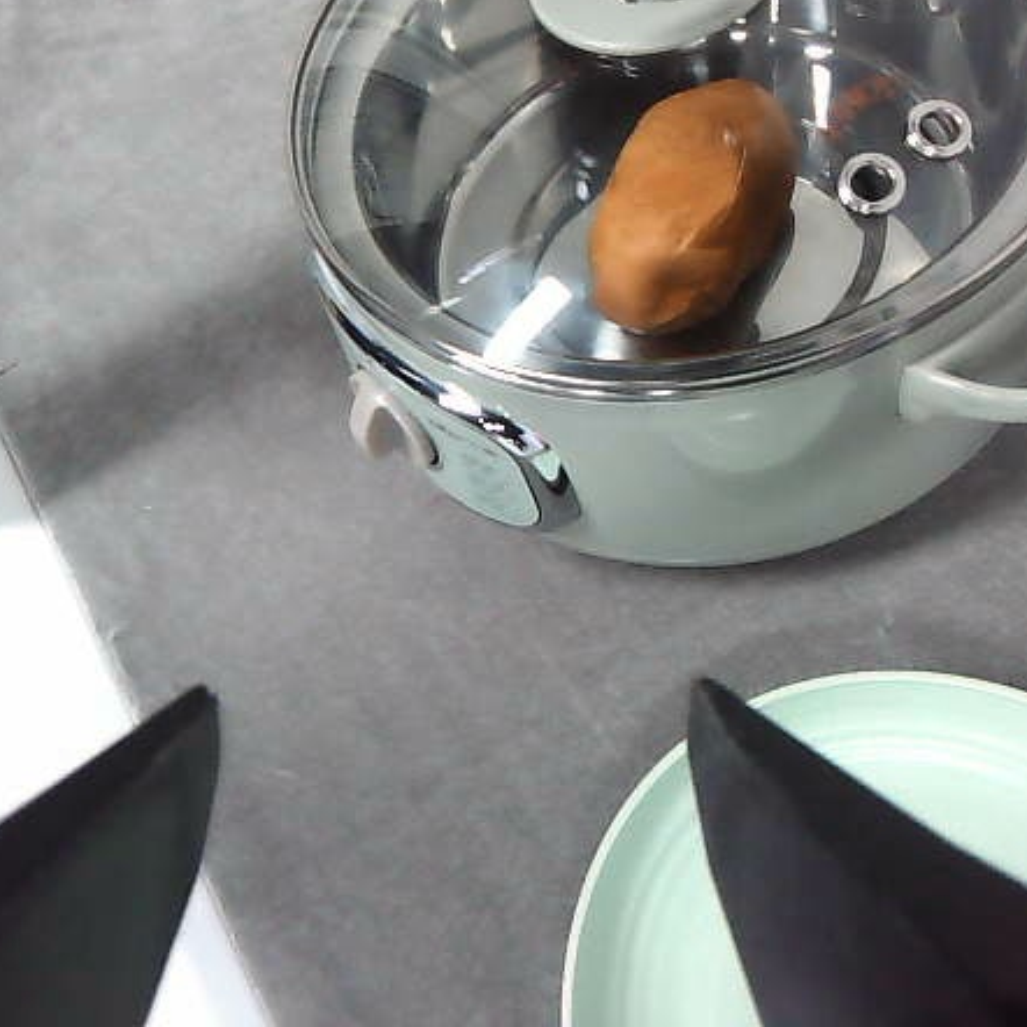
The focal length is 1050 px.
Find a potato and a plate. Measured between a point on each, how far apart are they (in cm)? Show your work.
Potato: pixel (691, 214), depth ≈ 32.8 cm
Plate: pixel (1011, 772), depth ≈ 31.8 cm
Difference in the image plane ≈ 19.5 cm
Depth difference = 32.8 − 31.8 = 1.0 cm
Distance = √(difference in the image plane² + depth difference²) = √(19.5² + 1.0²) = 19.5 cm
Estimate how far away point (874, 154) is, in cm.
38.4
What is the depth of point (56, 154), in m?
0.580
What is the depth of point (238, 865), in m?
0.377
